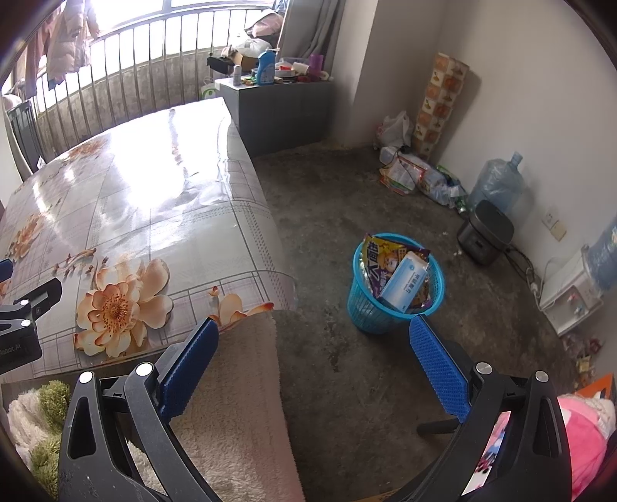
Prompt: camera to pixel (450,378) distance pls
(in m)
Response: Depth: 0.068 m.

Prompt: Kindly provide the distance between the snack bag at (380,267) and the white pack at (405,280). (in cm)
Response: Best guess: 7.4 cm.

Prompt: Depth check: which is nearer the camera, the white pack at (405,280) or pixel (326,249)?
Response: The nearer one is the white pack at (405,280).

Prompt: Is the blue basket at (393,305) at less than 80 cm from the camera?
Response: Yes.

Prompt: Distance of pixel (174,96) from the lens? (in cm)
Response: The depth is 156.1 cm.

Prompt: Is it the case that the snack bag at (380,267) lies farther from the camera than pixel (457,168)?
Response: No.

